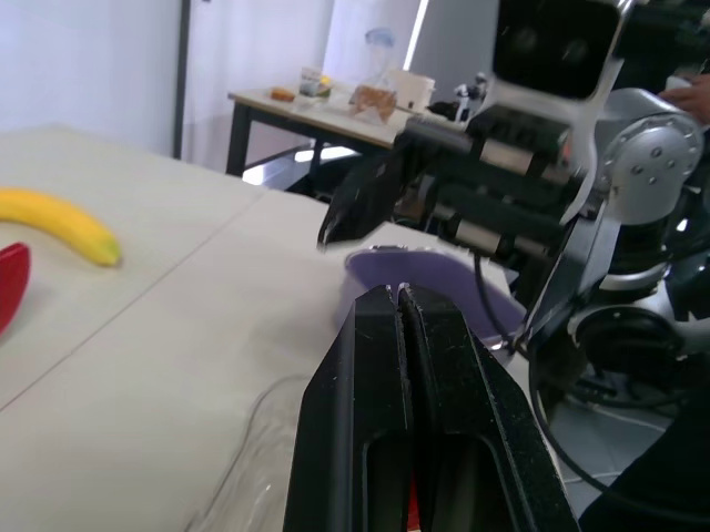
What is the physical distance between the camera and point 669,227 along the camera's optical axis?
27.3 centimetres

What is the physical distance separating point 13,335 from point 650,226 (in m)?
0.45

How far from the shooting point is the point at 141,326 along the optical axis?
0.37m

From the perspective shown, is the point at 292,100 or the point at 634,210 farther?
the point at 292,100

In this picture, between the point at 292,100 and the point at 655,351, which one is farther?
the point at 292,100

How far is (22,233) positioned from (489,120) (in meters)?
0.47

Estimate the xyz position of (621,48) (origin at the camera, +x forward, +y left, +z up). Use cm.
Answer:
(14.8, -9.0, 7.5)

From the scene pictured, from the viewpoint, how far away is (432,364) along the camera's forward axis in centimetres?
6.5

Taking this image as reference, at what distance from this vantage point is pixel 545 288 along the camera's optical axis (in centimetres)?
15.5

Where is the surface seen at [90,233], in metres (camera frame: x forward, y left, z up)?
(0.429, 0.266, 0.034)

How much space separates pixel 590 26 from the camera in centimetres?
14.5

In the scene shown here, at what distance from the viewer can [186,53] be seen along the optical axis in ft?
3.53

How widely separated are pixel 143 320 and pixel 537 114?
1.127ft

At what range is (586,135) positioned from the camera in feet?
0.55

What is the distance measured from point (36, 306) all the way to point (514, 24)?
1.307 feet

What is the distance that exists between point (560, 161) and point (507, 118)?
0.086 feet

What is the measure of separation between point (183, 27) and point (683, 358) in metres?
1.18

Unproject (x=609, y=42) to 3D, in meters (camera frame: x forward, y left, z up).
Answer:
(0.147, -0.085, 0.076)

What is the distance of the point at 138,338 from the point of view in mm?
355

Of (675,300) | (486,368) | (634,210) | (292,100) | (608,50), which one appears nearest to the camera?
(486,368)

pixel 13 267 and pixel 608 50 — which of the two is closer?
pixel 608 50

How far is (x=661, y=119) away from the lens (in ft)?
0.71

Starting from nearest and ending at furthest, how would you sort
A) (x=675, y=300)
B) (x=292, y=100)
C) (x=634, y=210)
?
(x=634, y=210)
(x=675, y=300)
(x=292, y=100)
